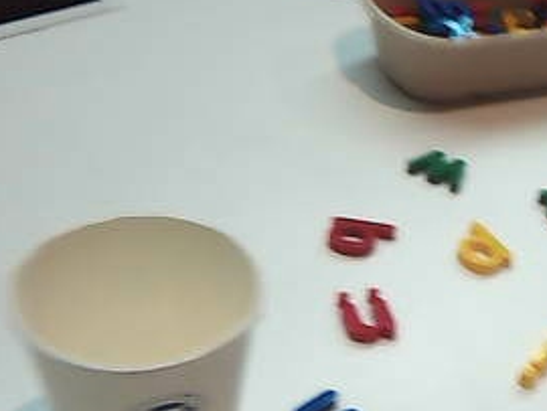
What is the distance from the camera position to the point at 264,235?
0.449 metres

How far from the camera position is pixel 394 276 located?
42.6cm

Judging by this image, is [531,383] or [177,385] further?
[531,383]

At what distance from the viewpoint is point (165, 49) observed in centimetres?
59.5

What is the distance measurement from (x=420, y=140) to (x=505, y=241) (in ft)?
0.320

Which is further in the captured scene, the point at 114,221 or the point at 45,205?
the point at 45,205

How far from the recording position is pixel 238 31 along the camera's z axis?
0.620m

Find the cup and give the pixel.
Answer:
(140, 357)

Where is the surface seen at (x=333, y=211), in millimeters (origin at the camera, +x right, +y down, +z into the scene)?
(30, 3, 465)

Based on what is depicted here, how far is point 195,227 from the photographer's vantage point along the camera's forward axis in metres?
0.315

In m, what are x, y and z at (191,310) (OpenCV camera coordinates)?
(-0.029, 0.037, 0.330)

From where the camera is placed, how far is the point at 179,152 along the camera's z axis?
1.654ft

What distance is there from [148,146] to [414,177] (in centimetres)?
14.0

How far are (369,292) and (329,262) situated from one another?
0.033 metres

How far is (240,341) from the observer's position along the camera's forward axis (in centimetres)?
28.0

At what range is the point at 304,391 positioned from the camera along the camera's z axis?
1.203 ft

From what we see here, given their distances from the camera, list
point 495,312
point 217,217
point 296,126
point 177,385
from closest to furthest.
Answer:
point 177,385 < point 495,312 < point 217,217 < point 296,126

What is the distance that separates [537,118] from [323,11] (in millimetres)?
181
